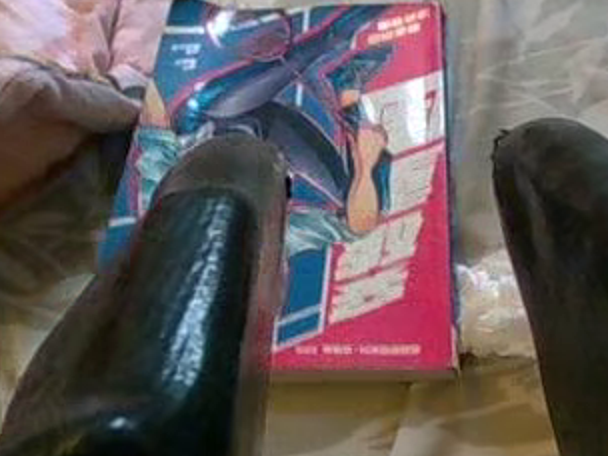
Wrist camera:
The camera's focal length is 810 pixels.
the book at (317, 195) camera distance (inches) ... 14.3
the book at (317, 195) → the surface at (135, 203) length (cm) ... 8.1
